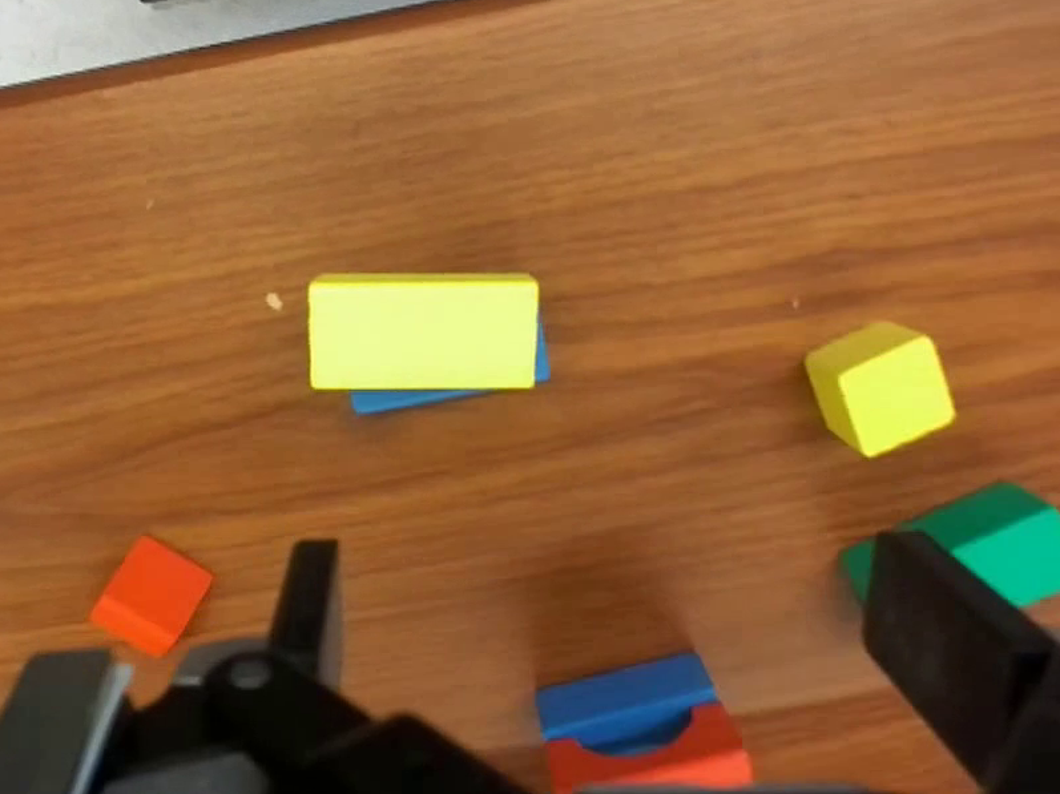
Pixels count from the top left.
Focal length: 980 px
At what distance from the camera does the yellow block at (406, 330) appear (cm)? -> The camera is 26.5 cm from the yellow block at (406, 330).
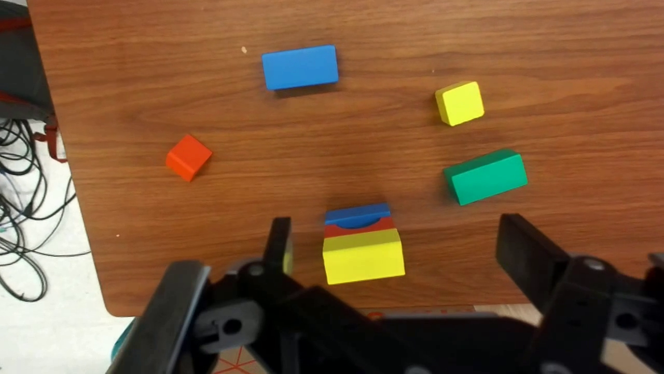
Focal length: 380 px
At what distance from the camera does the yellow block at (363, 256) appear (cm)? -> The camera is 28.4 cm from the yellow block at (363, 256).
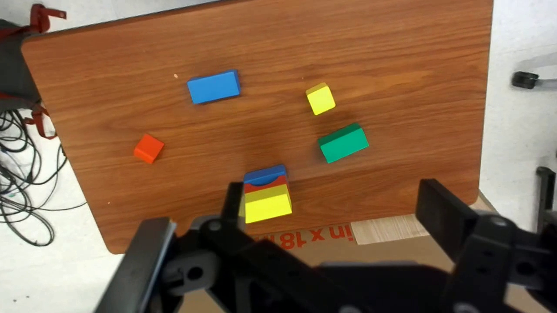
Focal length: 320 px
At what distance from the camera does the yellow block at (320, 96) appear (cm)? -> The camera is 39.9 cm from the yellow block at (320, 96).
